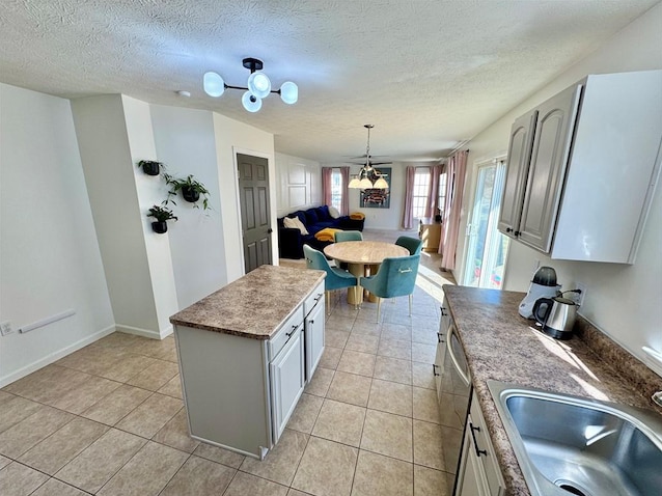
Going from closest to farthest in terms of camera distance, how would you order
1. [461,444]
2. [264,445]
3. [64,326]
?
[461,444], [264,445], [64,326]

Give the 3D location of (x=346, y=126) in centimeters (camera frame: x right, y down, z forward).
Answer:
(19, -154, 332)

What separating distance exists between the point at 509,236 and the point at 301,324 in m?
1.43

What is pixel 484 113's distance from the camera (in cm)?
275

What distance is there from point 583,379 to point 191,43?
8.06 feet

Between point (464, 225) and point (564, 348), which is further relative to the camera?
point (464, 225)

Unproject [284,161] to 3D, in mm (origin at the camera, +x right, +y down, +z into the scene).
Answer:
(-1154, -2160, 6543)

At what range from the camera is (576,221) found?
1.13 m

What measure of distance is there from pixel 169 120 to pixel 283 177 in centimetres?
397

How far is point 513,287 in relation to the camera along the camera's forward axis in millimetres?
2262

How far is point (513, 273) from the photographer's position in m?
2.29

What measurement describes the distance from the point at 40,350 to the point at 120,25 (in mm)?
2720

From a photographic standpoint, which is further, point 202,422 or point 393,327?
point 393,327

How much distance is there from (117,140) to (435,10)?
2685 mm

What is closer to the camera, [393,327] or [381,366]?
[381,366]

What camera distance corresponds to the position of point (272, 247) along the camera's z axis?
423 cm

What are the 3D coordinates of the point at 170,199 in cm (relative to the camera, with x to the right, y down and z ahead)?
(-170, -51, 279)

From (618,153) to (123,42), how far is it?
95.4 inches

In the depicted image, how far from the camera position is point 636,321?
1076mm

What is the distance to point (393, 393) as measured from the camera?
2049mm

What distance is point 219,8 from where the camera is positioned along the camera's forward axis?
1133 millimetres

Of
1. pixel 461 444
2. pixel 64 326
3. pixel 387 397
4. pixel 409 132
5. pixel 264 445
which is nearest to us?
pixel 461 444

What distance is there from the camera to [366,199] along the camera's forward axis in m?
8.96
